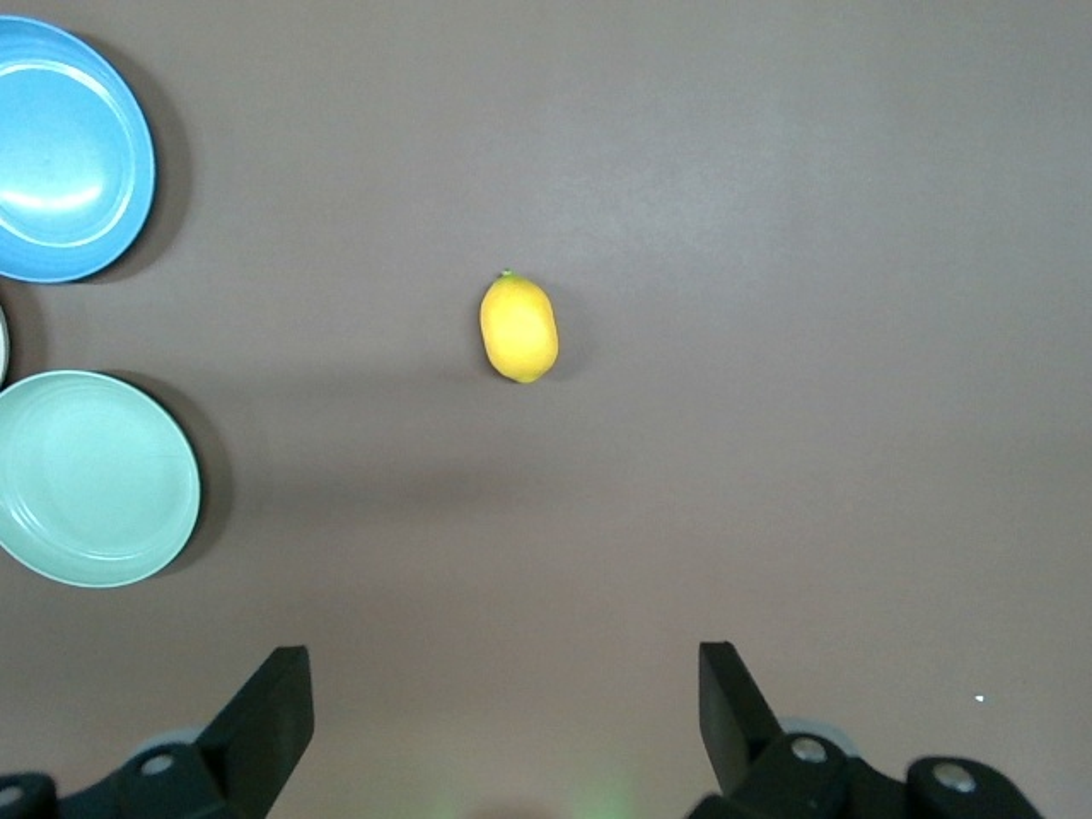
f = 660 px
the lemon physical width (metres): 0.059
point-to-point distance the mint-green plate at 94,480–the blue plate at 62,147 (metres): 0.282
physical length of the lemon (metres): 0.092
